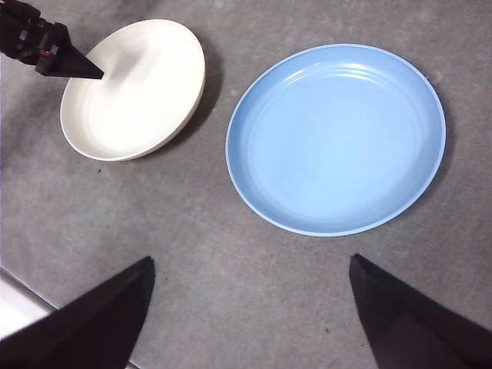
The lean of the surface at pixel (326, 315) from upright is 90 deg.
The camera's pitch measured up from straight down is 28 deg.
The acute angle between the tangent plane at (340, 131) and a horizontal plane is 2 deg.
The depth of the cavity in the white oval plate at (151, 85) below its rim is 0.023 metres.
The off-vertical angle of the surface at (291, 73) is 48 deg.
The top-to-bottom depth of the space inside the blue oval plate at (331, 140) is 0.021 metres.
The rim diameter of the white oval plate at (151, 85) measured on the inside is 0.186 metres.
